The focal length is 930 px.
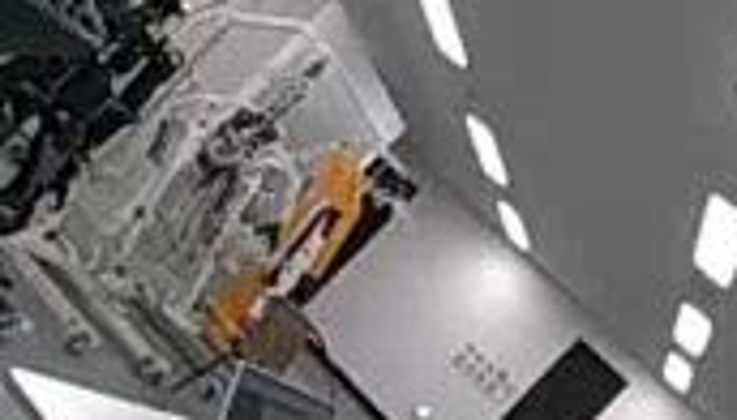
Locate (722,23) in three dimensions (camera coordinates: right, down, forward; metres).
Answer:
(1.357, -0.712, 3.544)

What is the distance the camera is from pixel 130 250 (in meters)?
5.49

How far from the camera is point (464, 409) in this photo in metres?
8.85

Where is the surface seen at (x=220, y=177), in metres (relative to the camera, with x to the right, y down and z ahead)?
(-0.708, -0.146, 4.650)

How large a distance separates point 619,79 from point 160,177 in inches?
102.67

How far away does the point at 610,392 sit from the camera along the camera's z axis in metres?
8.95

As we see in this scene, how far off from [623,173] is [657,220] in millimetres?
427

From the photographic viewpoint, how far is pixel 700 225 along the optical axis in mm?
5317

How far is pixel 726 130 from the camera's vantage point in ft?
13.78

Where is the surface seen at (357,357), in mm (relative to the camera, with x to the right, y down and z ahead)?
(-89, 1434, 8925)

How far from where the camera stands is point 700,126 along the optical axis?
4.38m

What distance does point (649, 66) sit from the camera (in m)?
4.31

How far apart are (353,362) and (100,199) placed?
3870 millimetres

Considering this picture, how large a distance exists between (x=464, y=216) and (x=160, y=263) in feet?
13.58

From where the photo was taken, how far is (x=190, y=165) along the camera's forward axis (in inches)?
213.38

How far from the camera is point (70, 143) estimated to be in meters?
3.42

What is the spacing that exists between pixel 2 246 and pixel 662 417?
679.8 cm

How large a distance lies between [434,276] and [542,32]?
14.117ft
